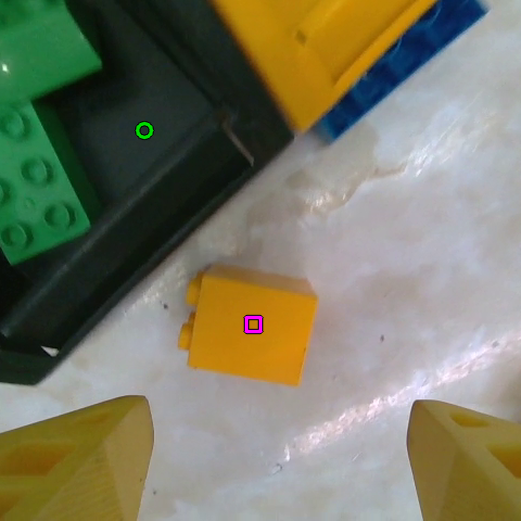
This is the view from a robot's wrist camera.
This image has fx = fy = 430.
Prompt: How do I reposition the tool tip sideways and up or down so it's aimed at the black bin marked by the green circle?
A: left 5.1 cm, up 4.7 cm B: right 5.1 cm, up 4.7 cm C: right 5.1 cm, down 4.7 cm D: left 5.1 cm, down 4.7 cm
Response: A

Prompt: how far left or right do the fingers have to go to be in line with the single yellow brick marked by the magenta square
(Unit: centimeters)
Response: Left 0.9 cm.

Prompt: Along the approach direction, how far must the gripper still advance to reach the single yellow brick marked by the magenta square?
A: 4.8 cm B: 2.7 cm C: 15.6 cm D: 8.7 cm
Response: A

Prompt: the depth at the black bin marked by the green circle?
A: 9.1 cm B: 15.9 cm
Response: B

